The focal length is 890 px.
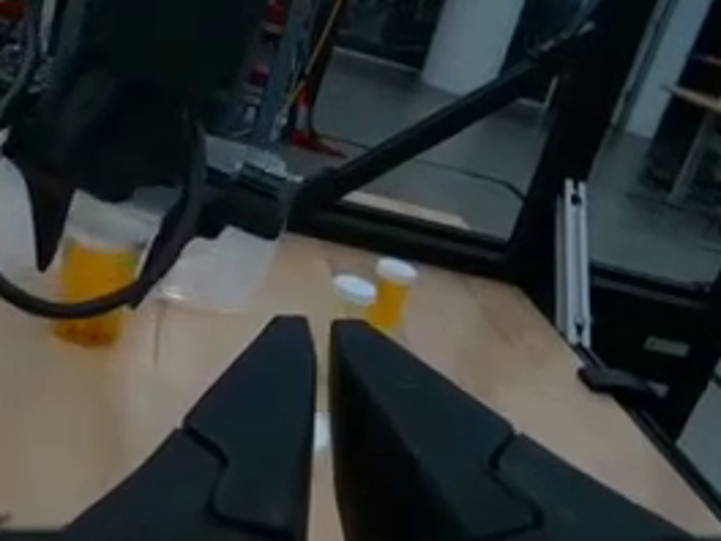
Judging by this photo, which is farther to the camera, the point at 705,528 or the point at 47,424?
the point at 705,528

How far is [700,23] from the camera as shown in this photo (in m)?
5.216

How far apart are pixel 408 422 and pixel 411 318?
604mm

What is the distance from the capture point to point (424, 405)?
0.270 ft

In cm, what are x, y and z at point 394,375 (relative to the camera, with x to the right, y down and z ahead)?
(0.3, 1.0, 8.9)

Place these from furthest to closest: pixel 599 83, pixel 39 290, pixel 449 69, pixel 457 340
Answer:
1. pixel 449 69
2. pixel 599 83
3. pixel 457 340
4. pixel 39 290

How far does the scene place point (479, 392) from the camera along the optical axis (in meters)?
0.601

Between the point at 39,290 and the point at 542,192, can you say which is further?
the point at 542,192

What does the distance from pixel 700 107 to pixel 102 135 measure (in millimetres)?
5097

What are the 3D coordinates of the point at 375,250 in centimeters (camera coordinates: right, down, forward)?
(1.1, -1.9, 80.7)

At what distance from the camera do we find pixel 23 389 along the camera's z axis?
1.370 feet

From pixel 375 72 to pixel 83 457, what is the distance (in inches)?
192.18

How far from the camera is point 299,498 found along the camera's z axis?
6.9cm

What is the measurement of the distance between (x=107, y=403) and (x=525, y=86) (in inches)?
19.85

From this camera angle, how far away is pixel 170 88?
35.1 centimetres

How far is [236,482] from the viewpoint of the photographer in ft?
0.218

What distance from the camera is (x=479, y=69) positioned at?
5.179 m

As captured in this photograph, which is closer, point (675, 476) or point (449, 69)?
point (675, 476)

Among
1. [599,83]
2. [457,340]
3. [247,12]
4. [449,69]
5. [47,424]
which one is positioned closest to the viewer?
[247,12]

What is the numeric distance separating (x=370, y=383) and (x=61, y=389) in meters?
0.376

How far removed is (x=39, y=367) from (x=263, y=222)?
0.450ft

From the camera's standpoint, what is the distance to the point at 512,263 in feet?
2.779

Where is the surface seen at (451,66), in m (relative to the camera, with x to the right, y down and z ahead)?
(0.518, -1.184, 5.181)
